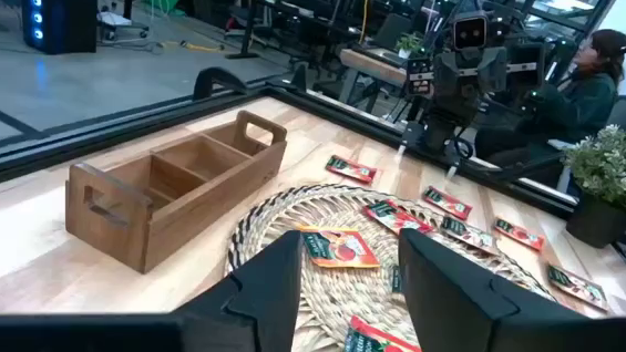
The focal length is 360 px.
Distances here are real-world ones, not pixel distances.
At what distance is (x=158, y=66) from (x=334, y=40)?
6.451 ft

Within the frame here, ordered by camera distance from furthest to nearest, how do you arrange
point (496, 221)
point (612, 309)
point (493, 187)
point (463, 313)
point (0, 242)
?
point (493, 187) > point (496, 221) > point (612, 309) > point (0, 242) > point (463, 313)

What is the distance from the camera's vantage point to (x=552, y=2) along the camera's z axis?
12.279ft

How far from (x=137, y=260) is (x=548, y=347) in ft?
0.933

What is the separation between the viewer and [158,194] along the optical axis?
1.167 ft

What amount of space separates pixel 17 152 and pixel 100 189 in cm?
14.4

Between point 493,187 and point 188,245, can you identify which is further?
point 493,187

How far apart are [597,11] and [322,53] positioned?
2.934m

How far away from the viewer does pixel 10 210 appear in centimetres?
29.2

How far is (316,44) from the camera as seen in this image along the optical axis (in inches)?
177.88

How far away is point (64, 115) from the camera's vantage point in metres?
2.217

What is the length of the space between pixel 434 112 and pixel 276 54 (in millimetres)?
4934

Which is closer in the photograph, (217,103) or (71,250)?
(71,250)

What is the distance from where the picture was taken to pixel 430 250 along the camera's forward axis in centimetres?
8.7

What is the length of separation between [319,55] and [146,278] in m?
4.595

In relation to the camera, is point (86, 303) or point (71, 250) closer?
point (86, 303)

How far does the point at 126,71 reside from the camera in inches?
126.43

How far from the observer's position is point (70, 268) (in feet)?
0.858

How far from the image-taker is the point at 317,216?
41.5 cm

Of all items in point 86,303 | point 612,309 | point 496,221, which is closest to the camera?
point 86,303

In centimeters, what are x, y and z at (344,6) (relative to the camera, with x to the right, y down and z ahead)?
(34.7, -189.0, 402.5)

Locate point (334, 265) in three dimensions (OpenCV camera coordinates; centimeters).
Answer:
(2.0, 8.4, 33.7)

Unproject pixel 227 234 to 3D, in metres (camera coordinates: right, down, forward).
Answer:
(-0.083, 0.057, 0.349)
